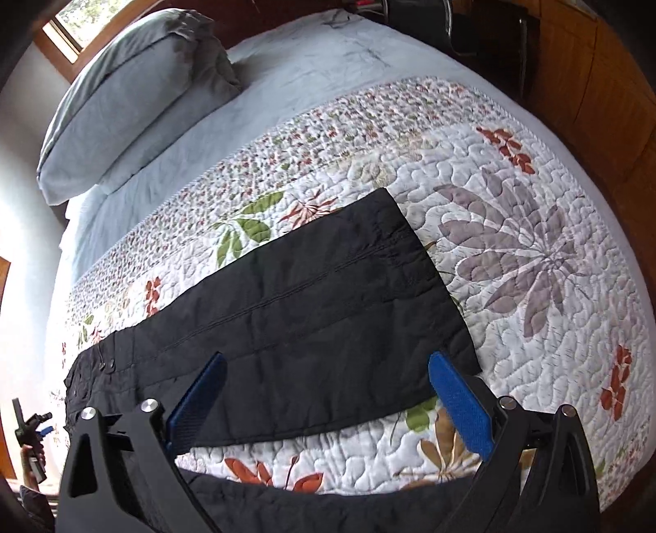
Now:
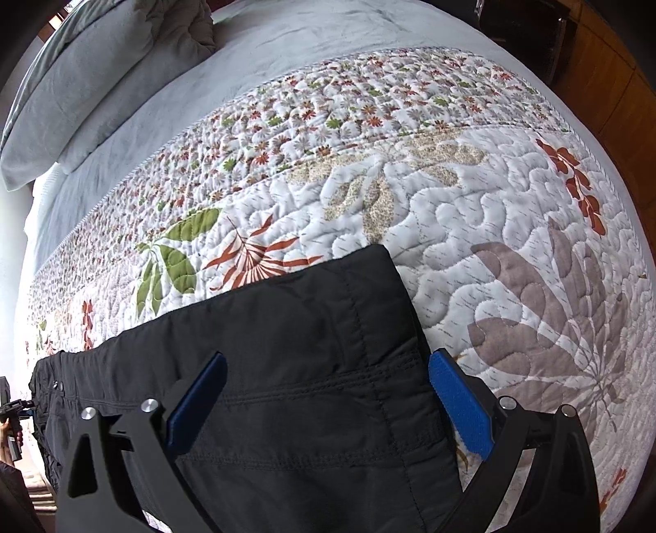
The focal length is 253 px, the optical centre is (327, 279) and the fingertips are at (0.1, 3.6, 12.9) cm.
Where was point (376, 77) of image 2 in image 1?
[372, 107]
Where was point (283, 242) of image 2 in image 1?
[328, 201]
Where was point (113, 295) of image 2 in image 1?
[188, 263]
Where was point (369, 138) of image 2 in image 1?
[371, 144]
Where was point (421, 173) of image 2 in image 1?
[401, 157]
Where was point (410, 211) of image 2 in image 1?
[397, 176]
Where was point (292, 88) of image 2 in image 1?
[318, 118]
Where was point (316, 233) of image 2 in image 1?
[348, 193]
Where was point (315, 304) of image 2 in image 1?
[354, 218]
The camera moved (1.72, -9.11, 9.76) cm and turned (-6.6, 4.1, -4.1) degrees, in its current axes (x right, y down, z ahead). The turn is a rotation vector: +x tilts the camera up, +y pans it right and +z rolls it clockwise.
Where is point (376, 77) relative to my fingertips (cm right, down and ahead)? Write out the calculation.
In image 1: (372, 107)
Lens distortion: too large to triangulate
Depth by eye ~ 17.5 cm
Right of the camera ~ 4.5 cm
Down from the camera ~ -18.7 cm
Offset = (right, down, depth) - fingertips = (4.5, -18.7, 17.5) - (0.1, 3.6, 12.9) = (4.4, -22.3, 4.6) cm
Between the fingers? no
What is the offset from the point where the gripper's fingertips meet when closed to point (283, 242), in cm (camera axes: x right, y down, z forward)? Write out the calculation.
In image 1: (328, 201)
Lens distortion: small
Without the rotation = (328, 201) rotated by (6.6, -4.1, 4.1) degrees = (316, 167)
Parallax in y = 167 - 242 = -75 px
Pixels from centre = 167 - 279 = -112 px
Depth = (focal length * move down - pixels from centre * move ahead) / parallax = (253 * (-9.11) - (-112) * 9.76) / (-75) = (-2304.83 - (-1093.12)) / (-75) = -1211.71 / (-75) = 16.2 cm
Right of the camera = (x - centre x) * depth / focal length = (283 - 327) * 16.2 / 253 = -2.8 cm
Down from the camera = (y - centre y) * depth / focal length = (242 - 279) * 16.2 / 253 = -2.4 cm
Offset = (right, down, depth) - fingertips = (-2.8, -2.4, 16.2) - (0.1, 3.6, 12.9) = (-2.9, -6.0, 3.3) cm
Between the fingers? no
